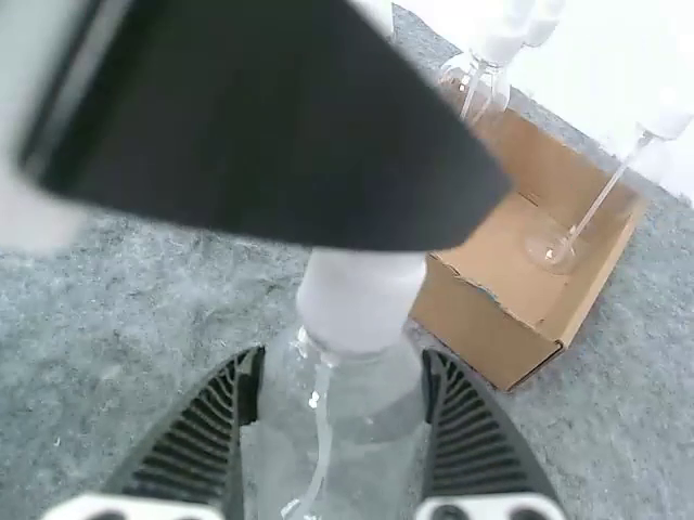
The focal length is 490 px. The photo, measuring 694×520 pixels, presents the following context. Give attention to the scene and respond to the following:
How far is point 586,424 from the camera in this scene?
283 millimetres

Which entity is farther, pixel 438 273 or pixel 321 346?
pixel 438 273

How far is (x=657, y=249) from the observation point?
420 millimetres

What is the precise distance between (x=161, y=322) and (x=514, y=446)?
7.77 inches

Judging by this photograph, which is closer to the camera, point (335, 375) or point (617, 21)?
point (335, 375)

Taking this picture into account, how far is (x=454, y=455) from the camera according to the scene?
0.089 meters

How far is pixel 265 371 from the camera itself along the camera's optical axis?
0.116m

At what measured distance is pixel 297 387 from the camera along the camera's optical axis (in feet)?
0.355

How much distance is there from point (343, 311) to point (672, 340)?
34.3 cm

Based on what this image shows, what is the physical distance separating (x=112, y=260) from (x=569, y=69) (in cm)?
46.4

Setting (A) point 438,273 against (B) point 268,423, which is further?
(A) point 438,273

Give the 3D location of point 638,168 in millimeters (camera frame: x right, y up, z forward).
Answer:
(178, 59, 311)

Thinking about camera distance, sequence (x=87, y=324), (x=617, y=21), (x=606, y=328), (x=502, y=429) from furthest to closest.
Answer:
(x=617, y=21) → (x=606, y=328) → (x=87, y=324) → (x=502, y=429)

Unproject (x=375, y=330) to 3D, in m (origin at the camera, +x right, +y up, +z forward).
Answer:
(0.004, -0.014, 0.100)

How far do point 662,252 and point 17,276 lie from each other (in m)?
0.462

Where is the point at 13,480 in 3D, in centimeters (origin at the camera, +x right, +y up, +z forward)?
(-13.3, -8.5, 18.8)

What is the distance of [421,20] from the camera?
0.566 metres

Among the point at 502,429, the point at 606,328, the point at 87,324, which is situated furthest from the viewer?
the point at 606,328

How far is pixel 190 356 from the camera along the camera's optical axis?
9.29 inches

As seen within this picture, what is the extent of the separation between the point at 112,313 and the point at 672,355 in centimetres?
35.4

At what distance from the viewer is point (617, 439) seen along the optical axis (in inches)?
11.17

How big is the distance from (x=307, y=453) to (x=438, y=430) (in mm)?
35

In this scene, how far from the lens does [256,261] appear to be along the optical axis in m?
0.281
